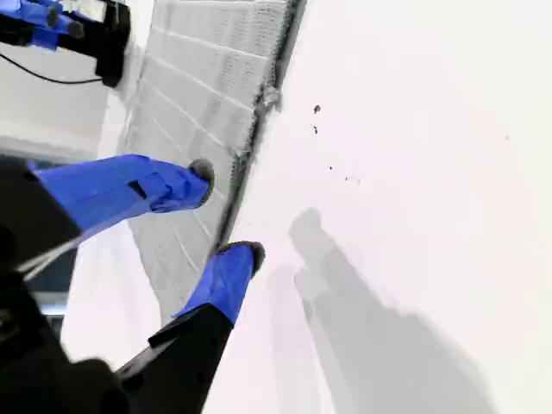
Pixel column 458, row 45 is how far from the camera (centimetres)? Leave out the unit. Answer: 10.5
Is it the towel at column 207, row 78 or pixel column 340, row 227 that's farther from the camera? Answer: towel at column 207, row 78
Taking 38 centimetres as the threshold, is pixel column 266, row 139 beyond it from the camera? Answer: nope
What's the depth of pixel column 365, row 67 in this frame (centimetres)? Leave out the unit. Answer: 13.4
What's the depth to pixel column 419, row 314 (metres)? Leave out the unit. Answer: 0.101
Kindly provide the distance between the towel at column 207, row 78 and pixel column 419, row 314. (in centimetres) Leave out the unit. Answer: 20.9
